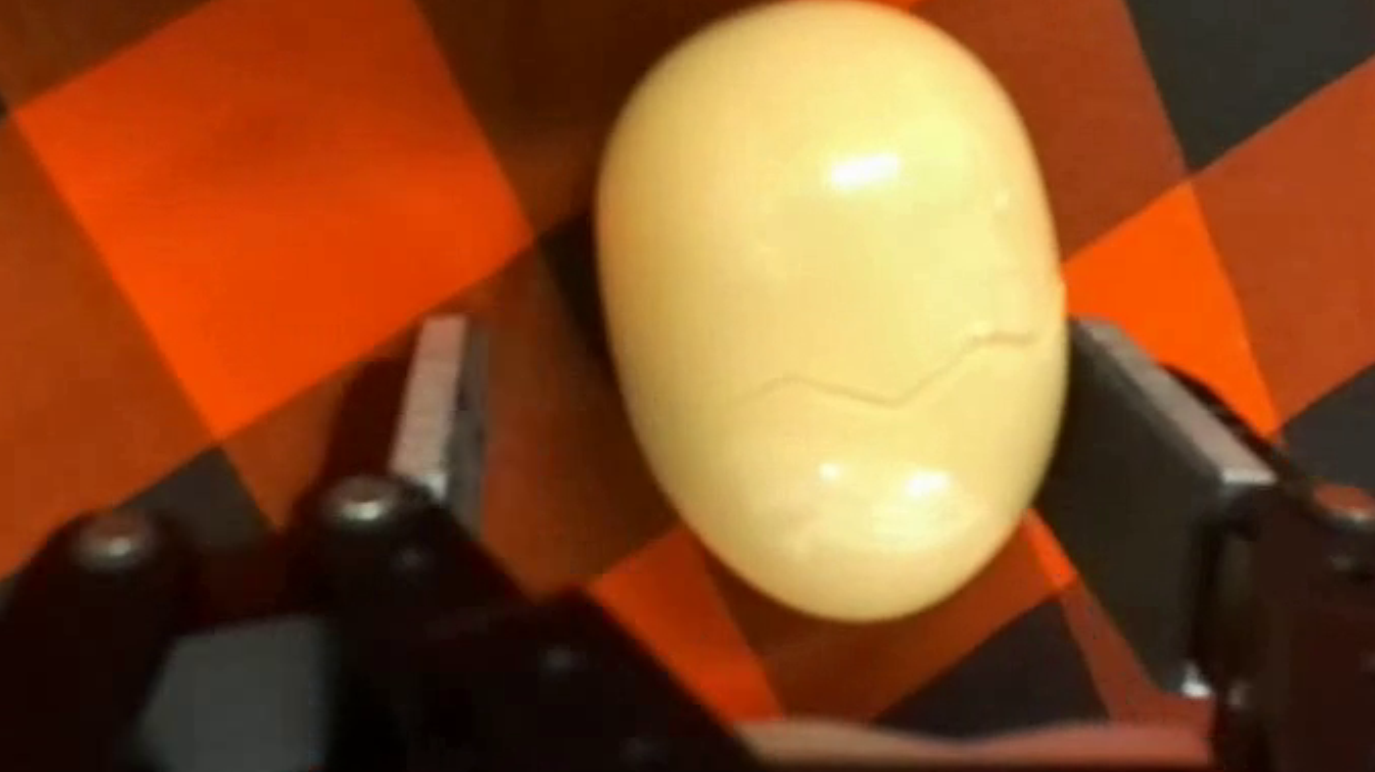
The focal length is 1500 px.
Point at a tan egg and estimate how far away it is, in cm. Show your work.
Position in the image: (830, 258)
Opposite edges: (776, 5), (898, 614)
Apparent size = sqrt((898 - 776)**2 + (614 - 5)**2) = 621 px
True size ~ 5.8 cm
Distance = focal length * true size / apparent size = 1500 * 5.8 / 621 = 14.0 cm
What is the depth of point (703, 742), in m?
0.089
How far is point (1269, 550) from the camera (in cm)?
12.0
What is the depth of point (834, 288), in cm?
13.2
